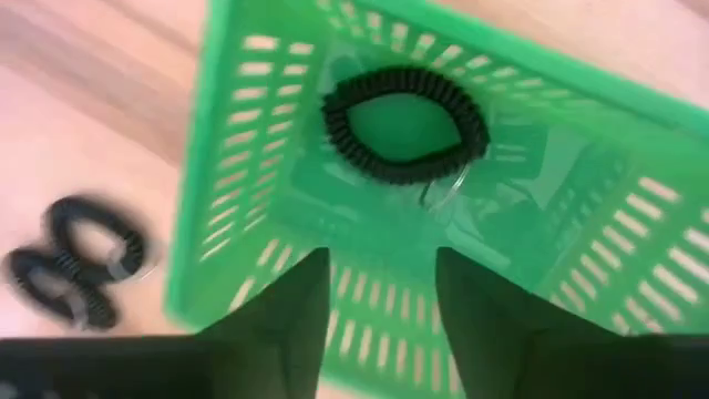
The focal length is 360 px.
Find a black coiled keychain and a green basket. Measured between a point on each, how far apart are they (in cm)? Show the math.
Black coiled keychain: at (400, 79), depth ≈ 12.7 cm
Green basket: at (574, 211), depth ≈ 14.3 cm
Offset across the image ≈ 8.6 cm
Depth offset = 14.3 - 12.7 = 1.6 cm
Straight-line distance = √(offset across the image² + depth offset²) = √(8.6² + 1.6²) = 8.7 cm
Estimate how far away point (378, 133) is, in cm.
14.1
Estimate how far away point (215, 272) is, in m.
0.13
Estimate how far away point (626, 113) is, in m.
0.09
